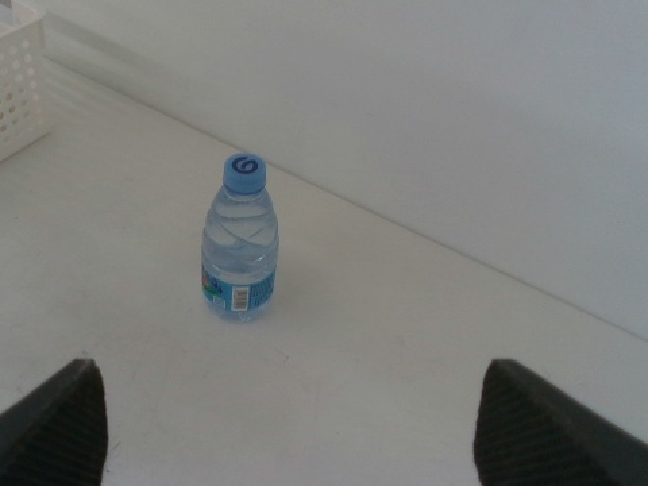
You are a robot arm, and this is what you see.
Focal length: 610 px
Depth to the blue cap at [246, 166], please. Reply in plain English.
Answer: Depth: 446 mm.
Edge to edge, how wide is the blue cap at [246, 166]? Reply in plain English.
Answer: I'd estimate 29 mm.
